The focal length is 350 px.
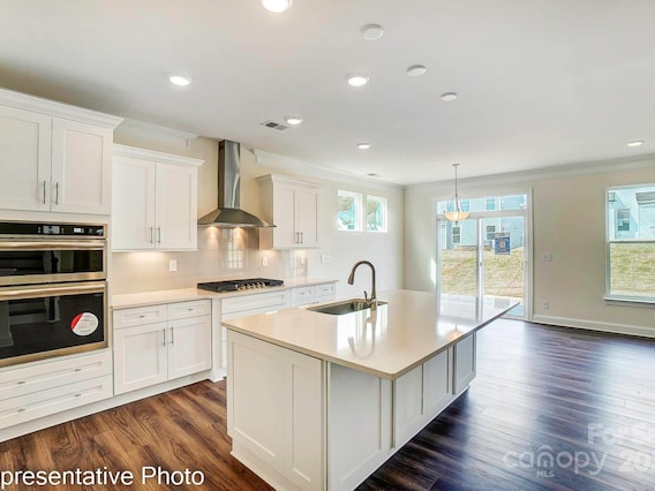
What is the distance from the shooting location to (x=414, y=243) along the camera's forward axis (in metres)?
7.38

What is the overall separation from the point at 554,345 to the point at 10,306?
5642mm

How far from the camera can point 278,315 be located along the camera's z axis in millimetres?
2396

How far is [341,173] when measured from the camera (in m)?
5.95

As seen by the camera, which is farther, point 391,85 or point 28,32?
point 391,85

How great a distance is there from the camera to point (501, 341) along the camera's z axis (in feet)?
15.4

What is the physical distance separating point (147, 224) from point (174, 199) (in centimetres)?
37

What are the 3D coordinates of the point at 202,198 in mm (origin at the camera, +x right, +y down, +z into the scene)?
(-1470, -551, 4144)

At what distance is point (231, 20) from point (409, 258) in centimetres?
617

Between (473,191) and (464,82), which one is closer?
(464,82)

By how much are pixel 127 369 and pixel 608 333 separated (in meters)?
6.25

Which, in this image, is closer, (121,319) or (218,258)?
(121,319)

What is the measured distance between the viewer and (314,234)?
507 cm

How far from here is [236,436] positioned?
7.22 feet

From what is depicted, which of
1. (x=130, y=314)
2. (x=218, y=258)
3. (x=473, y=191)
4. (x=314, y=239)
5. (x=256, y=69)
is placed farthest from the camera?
(x=473, y=191)

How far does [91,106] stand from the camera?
3.20 m

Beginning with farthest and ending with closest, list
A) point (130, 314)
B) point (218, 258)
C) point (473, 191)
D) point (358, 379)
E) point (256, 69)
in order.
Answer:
point (473, 191) > point (218, 258) > point (130, 314) > point (256, 69) > point (358, 379)

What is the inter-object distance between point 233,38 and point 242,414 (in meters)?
2.31

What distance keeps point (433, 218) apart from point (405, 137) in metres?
3.35

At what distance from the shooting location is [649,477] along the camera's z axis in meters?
1.98

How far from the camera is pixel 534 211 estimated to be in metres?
5.83

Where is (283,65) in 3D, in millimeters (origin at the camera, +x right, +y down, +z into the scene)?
(-309, -1266, 2450)

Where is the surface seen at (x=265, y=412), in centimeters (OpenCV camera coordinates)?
(-35, 95, 200)
